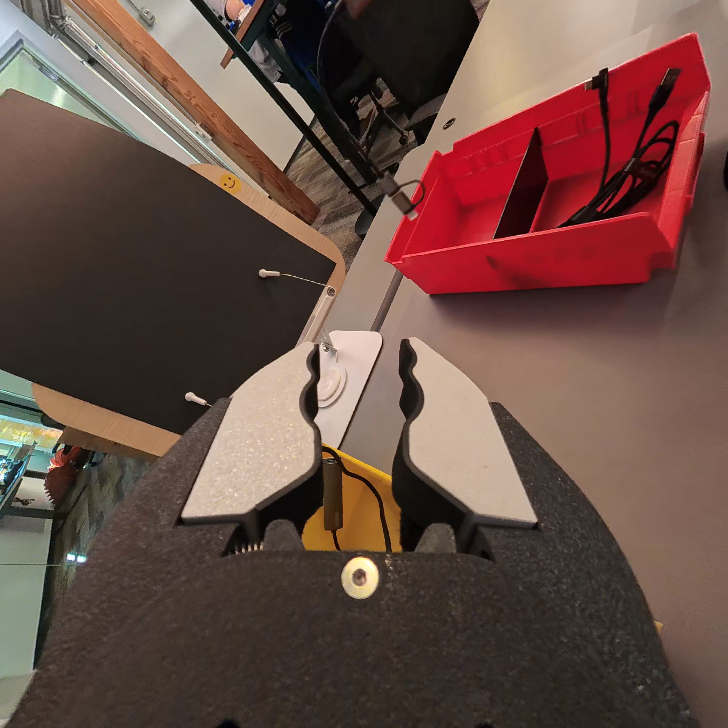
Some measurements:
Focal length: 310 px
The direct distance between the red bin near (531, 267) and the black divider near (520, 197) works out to 11.5 cm.
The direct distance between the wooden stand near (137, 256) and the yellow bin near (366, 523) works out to 41.4 cm.
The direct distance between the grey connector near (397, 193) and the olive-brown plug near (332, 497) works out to 40.9 cm.
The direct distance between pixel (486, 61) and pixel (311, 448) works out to 112.0 cm.
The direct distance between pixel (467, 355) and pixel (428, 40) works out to 138.5 cm.
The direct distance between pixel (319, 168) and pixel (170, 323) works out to 418.8 cm.
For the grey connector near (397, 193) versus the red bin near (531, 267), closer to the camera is the red bin.
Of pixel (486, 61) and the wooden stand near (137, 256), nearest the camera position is the wooden stand near (137, 256).
